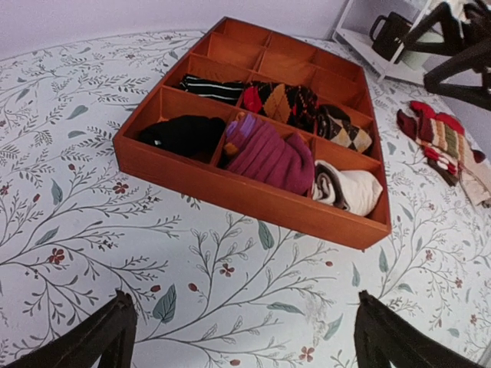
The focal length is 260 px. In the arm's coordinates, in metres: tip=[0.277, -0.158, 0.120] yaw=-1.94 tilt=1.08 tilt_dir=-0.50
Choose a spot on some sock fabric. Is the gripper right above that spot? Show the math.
Sock fabric: pixel (185, 136)
Spot straight below the gripper: (210, 326)
Offset right in the image ≈ -0.038 m
Offset up in the image ≈ 0.158 m
Image right, in the arm's axes = (cos(yaw), sin(yaw)) = (cos(-1.94), sin(-1.94)) = (-0.361, -0.933)
Image up, in the arm's axes = (-sin(yaw), cos(yaw)) = (0.933, -0.361)
Move = offset right · image right + offset up · image up = -0.038 · (-0.361, -0.933) + 0.158 · (0.933, -0.361) = (0.161, -0.022) m
Goal = tip + move = (0.277, -0.158) + (0.161, -0.022) = (0.438, -0.180) m
Distance to move = √(0.161² + (-0.022)²) = 0.162 m
Lined up (within 0.02 m)? 0.162 ≥ 0.02, so no
